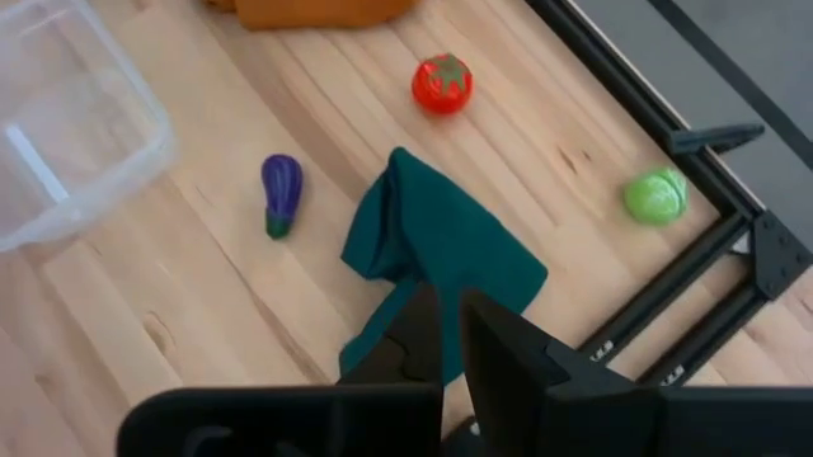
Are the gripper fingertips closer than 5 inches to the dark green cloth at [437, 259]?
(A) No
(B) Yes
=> A
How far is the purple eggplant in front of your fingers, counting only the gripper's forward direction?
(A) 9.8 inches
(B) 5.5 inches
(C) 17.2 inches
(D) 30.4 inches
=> A
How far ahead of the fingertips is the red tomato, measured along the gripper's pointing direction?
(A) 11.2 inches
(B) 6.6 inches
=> A
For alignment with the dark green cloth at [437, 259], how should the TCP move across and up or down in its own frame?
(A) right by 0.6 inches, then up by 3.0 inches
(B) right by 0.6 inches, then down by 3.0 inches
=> B
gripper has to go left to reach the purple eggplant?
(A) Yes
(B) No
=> A
